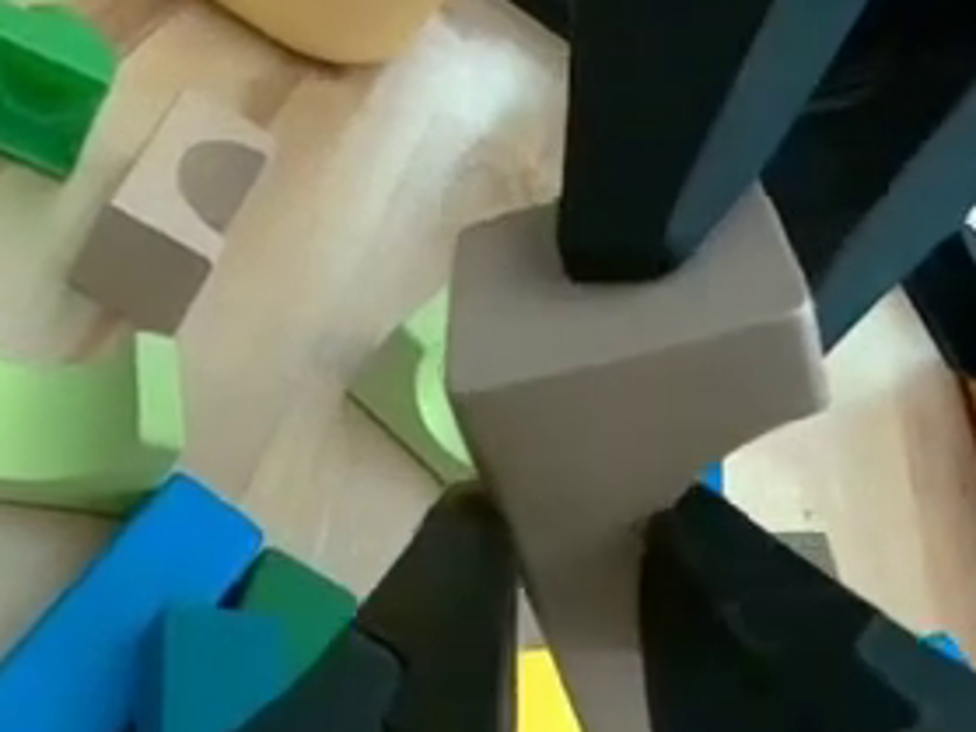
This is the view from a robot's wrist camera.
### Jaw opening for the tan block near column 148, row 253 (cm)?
The physical width of the tan block near column 148, row 253 comes out to 2.6 cm.

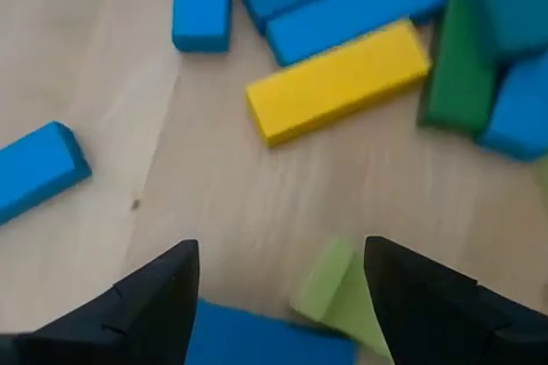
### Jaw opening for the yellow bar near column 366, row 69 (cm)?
The physical width of the yellow bar near column 366, row 69 comes out to 2.7 cm.

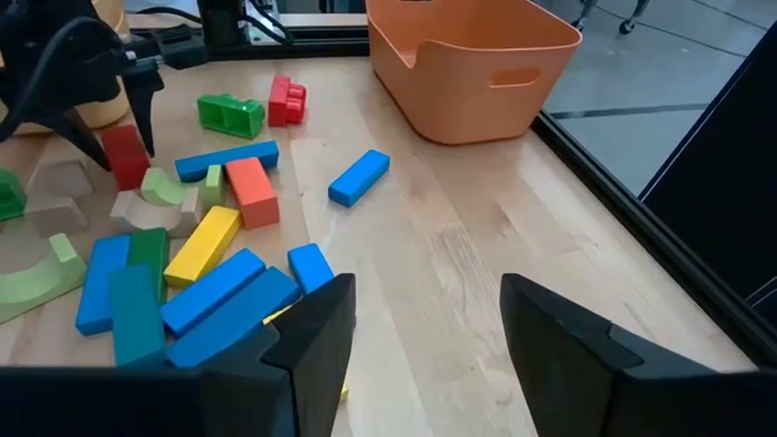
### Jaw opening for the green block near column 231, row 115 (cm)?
The physical width of the green block near column 231, row 115 comes out to 3.9 cm.

